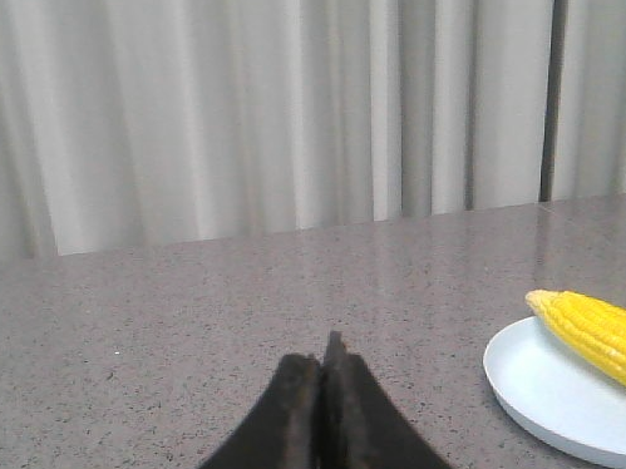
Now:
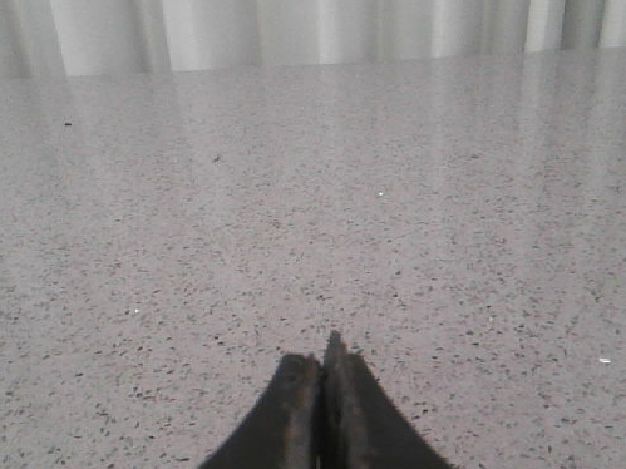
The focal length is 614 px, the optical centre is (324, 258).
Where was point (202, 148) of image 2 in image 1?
[96, 363]
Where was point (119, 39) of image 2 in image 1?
[4, 229]
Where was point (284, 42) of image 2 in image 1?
[164, 222]
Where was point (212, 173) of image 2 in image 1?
[108, 396]
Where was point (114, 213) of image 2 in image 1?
[20, 457]
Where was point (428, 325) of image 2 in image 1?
out of view
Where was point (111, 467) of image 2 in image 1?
out of view
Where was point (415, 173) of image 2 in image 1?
hidden
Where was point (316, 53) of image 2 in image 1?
[195, 230]
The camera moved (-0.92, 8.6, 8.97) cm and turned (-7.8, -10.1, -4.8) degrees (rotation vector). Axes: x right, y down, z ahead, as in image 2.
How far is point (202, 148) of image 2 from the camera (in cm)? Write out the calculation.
Match in image 1: (96, 363)
Lens distortion: small
Corrected for the turn = (96, 363) rotated by (7.8, 10.1, 4.8) degrees = (211, 262)
Disparity in y = 262 - 148 = 114 px
Pixels from centre = 262 - 258 = 4 px
Depth = (focal length * move down - pixels from centre * move ahead) / disparity = (614 * 8.6 - 4 * 8.97) / 114 = (5280.4 - 35.88) / 114 = 5244.52 / 114 = 46.0 cm
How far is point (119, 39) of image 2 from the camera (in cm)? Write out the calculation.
Match in image 1: (4, 229)
Lens distortion: small
Corrected for the turn = (4, 229) rotated by (7.8, 10.1, 4.8) degrees = (134, 128)
Disparity in y = 128 - 39 = 89 px
Pixels from centre = 128 - 258 = -130 px
Depth = (focal length * move down - pixels from centre * move ahead) / disparity = (614 * 8.6 - (-130) * 8.97) / 89 = (5280.4 - (-1166.1)) / 89 = 6446.5 / 89 = 72.4 cm
